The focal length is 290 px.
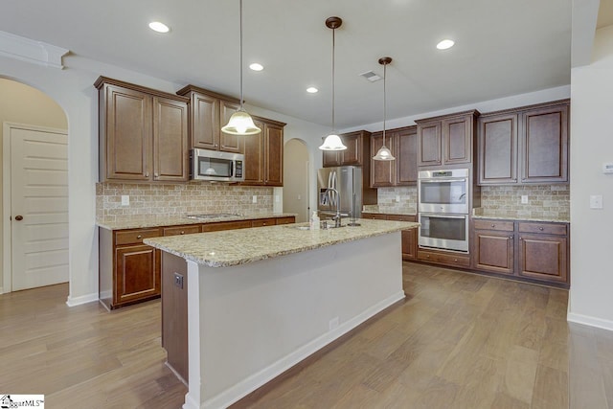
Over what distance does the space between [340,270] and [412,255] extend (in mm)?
2840

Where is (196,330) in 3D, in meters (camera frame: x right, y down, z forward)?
(-0.57, 0.66, 1.53)

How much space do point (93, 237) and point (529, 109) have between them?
5584mm

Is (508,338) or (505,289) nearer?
(508,338)

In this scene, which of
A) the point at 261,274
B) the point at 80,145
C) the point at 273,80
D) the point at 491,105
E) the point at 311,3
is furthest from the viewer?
the point at 491,105

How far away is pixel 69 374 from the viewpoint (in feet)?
6.22

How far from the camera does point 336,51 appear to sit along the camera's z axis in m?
2.91

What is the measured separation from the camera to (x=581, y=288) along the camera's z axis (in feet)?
8.65

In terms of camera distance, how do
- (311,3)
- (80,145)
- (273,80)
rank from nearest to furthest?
1. (311,3)
2. (80,145)
3. (273,80)

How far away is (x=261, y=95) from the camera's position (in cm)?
420

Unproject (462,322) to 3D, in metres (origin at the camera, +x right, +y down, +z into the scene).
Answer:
(1.43, 1.08, 2.69)

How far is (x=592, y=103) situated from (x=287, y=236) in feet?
9.38

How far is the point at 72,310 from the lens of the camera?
294 cm

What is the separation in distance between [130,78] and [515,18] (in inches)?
153

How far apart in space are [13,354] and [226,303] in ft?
5.94

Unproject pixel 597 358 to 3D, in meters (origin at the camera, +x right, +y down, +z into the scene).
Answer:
(2.06, 1.09, 2.08)

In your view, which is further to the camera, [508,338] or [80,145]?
[80,145]

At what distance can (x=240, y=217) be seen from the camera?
3.91m

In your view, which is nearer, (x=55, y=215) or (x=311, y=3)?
(x=311, y=3)

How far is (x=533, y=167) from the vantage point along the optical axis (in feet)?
12.8

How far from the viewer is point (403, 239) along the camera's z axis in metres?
4.98

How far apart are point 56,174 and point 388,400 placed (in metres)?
4.54

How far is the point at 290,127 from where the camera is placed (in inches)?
212
